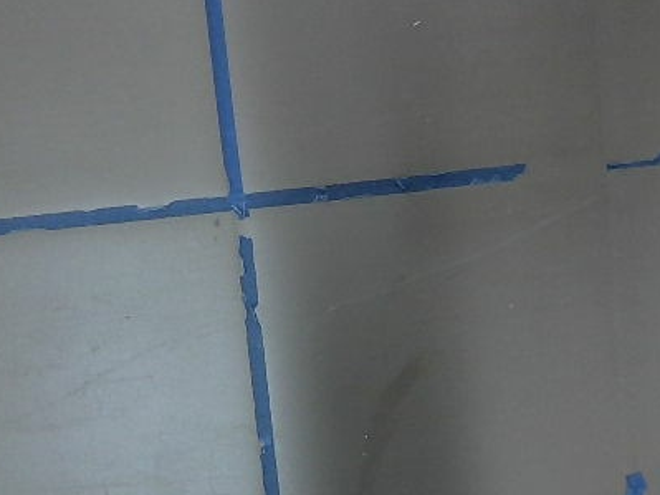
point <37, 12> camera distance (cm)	46.9
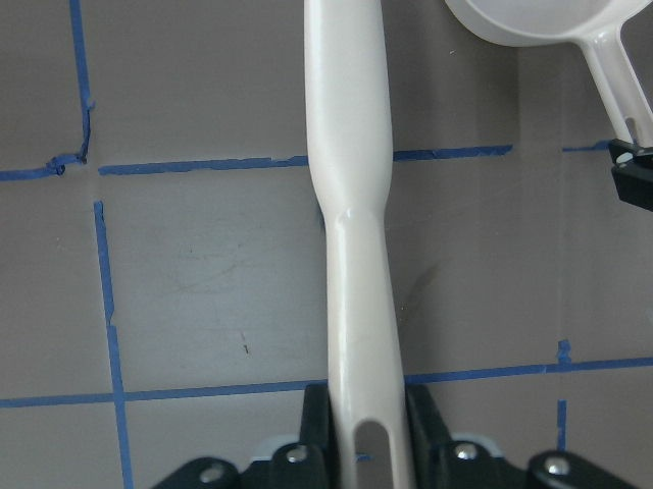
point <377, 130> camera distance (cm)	17.7
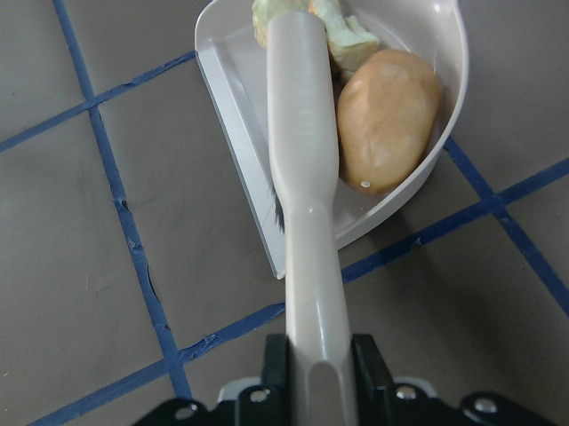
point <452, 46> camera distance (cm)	25.1
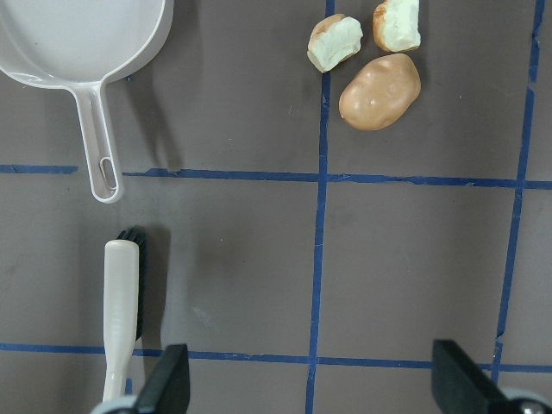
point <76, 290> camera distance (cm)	52.1
